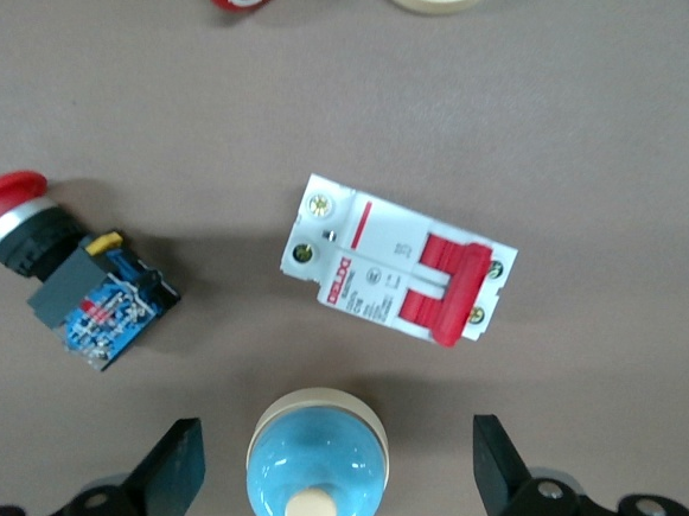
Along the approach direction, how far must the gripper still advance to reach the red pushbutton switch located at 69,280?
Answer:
1.4 cm ahead.
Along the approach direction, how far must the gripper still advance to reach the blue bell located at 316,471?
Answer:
1.1 cm ahead.
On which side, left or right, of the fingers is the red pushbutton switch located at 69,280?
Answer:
I'd say left.
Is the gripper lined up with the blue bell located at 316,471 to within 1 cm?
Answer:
no
